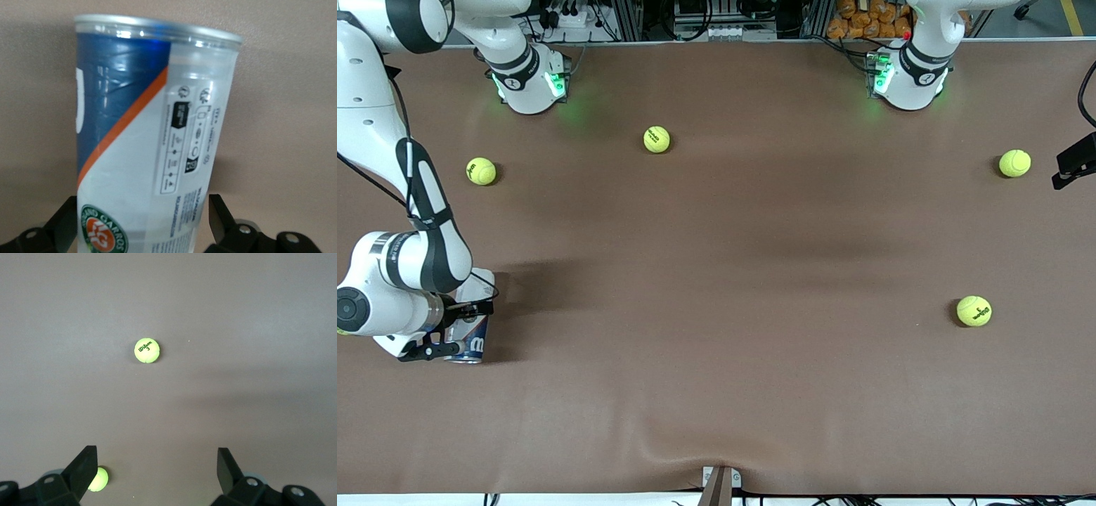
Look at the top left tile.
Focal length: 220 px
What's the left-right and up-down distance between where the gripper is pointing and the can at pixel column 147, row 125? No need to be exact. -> Right by 5 mm / up by 66 mm.
